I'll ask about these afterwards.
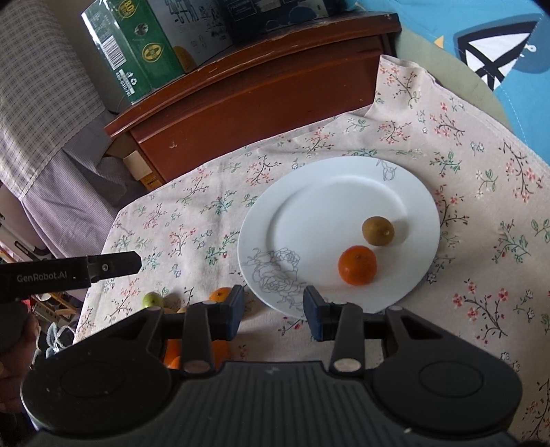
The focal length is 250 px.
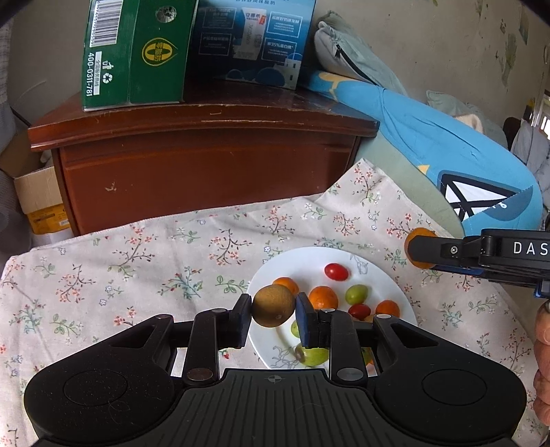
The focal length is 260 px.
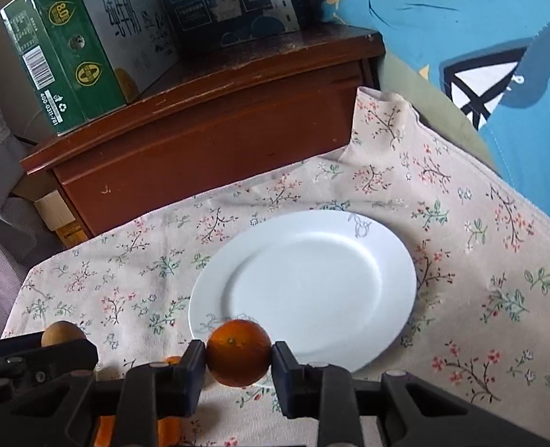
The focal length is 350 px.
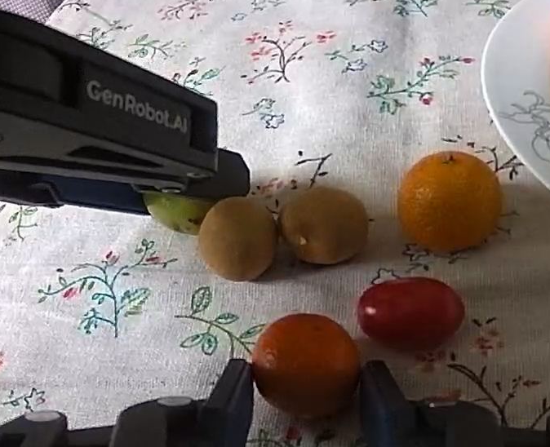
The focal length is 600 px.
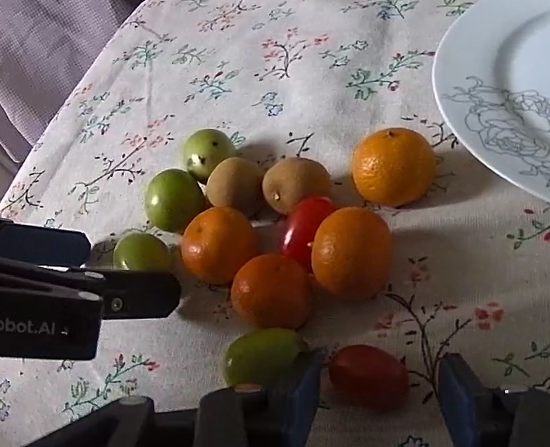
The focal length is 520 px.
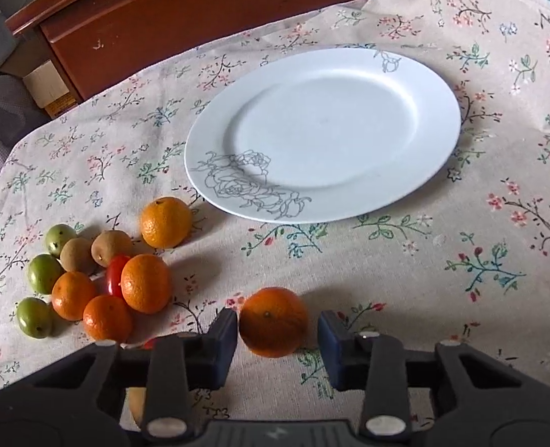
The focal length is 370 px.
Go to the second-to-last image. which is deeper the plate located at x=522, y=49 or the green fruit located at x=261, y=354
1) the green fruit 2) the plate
2
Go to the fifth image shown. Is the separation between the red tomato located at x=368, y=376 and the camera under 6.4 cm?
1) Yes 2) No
2
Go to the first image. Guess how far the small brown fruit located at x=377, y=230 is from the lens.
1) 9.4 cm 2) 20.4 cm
2
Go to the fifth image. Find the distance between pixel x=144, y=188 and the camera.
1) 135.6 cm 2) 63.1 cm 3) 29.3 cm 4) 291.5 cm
3
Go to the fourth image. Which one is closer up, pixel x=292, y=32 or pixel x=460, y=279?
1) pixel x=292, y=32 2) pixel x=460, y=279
2
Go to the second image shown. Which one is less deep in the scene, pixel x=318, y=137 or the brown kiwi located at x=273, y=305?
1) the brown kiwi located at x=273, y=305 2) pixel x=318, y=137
1
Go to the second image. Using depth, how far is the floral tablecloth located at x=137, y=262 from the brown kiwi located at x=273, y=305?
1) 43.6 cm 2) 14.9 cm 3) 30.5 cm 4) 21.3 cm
4
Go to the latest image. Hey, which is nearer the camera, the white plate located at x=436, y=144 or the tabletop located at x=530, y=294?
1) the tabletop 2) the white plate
1
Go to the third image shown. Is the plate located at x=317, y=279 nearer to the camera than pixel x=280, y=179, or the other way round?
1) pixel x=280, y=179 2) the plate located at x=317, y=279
2
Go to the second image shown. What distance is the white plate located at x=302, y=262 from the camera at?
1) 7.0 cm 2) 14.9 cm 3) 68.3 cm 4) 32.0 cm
4
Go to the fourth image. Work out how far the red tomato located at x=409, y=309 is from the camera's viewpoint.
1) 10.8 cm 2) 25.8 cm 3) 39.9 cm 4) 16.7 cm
4
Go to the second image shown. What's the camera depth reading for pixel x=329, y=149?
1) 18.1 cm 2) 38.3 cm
2
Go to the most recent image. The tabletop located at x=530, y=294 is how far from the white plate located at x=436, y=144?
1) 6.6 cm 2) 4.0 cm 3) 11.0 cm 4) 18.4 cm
3
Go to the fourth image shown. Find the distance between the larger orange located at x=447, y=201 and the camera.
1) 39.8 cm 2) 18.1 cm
2
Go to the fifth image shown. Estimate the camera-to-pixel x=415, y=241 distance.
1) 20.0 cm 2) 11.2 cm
1
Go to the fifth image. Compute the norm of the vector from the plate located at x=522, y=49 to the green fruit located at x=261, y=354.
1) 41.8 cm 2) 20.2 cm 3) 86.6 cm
2
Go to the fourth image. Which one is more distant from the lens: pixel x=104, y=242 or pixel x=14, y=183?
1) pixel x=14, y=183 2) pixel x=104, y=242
2
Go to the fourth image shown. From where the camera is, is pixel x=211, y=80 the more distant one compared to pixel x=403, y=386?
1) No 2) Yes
2
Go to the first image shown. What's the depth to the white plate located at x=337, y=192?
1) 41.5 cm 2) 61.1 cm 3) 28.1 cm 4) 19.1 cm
3
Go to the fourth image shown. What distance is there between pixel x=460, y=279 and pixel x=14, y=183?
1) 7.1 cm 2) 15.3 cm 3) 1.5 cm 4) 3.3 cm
2
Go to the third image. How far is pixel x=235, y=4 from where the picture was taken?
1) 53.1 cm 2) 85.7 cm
1
